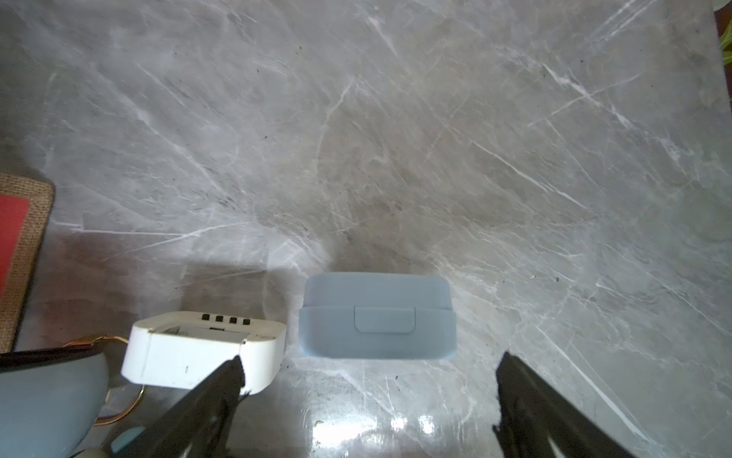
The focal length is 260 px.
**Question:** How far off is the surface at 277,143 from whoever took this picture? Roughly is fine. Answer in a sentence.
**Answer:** The z-distance from the camera to the surface at 277,143 is 22 cm.

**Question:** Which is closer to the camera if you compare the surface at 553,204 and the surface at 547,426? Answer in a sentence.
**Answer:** Depth-wise, of the surface at 553,204 and the surface at 547,426, the nearer is the surface at 547,426.

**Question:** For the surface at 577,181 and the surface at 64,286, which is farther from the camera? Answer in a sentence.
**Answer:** Of the surface at 577,181 and the surface at 64,286, the one farther from the camera is the surface at 577,181.

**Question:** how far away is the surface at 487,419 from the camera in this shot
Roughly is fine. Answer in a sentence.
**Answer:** Relative to the camera, the surface at 487,419 sits at a depth of 22 cm.

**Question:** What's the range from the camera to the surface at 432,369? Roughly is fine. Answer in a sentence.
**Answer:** The distance from the camera to the surface at 432,369 comes out to 22 cm.

